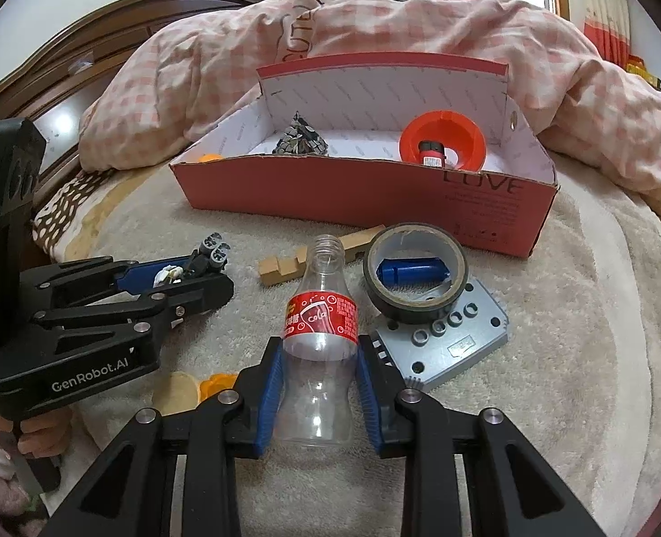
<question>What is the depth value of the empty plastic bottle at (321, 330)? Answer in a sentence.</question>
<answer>The empty plastic bottle at (321, 330) sits about 9.8 centimetres away.</answer>
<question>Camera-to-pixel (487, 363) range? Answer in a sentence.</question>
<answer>I'd estimate 10.7 centimetres.</answer>
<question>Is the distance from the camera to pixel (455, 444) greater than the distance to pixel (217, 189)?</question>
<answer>No</answer>
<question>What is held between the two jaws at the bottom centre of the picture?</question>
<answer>It is a clear, empty bottle with no cap.</answer>
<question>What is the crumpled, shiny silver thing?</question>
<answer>A piece of crumpled foil</answer>
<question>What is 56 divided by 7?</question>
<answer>56 divided by 7 is 8.</answer>
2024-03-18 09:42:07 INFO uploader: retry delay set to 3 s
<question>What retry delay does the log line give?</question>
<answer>3 seconds</answer>
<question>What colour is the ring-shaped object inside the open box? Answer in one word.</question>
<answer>Orange</answer>
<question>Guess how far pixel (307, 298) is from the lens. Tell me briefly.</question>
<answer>Maybe 10.7 centimetres.</answer>
